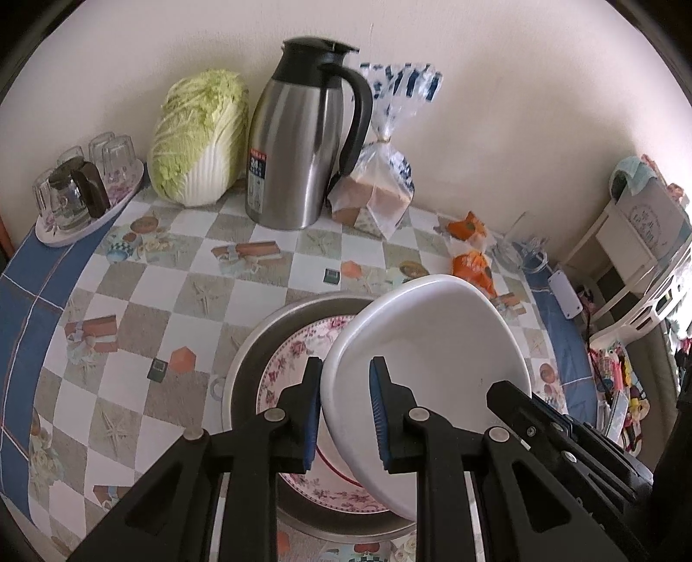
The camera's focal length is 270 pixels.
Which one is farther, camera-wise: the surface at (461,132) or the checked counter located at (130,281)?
the surface at (461,132)
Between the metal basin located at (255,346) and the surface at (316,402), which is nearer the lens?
the surface at (316,402)
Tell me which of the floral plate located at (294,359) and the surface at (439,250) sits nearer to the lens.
the floral plate located at (294,359)
